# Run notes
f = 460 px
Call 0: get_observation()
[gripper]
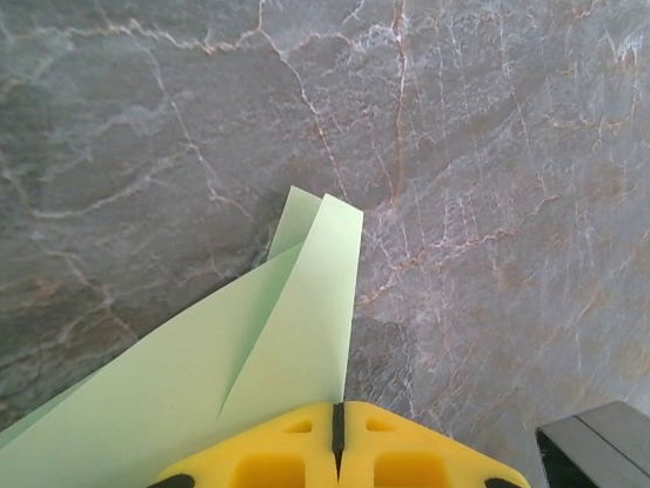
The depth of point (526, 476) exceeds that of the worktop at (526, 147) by 3.7 cm.
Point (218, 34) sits 6.8 cm from the camera.
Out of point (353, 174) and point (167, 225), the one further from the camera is point (353, 174).
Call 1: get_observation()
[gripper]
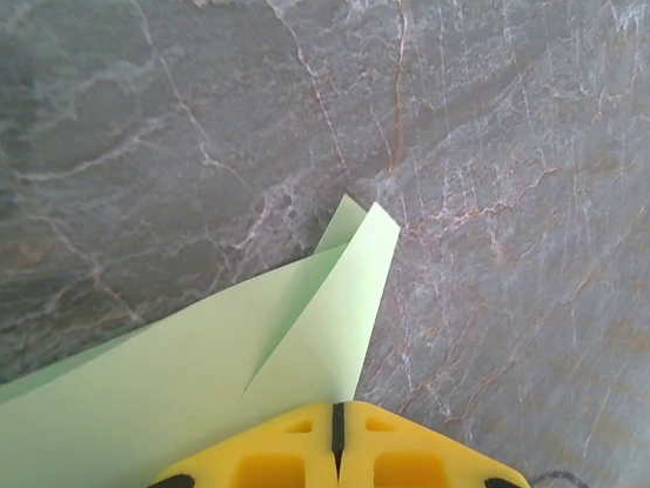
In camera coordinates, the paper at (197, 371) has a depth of 7.1 cm.
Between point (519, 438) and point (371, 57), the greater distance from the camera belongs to point (519, 438).
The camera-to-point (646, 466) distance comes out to 34.5 cm.
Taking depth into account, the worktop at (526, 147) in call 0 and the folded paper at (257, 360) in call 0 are 9.9 cm apart.
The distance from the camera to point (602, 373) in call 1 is 22.1 cm.
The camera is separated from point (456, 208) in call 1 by 11.3 cm.
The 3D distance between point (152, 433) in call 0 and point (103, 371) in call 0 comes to 1.2 cm.
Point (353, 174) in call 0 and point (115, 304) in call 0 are 4.8 cm apart.
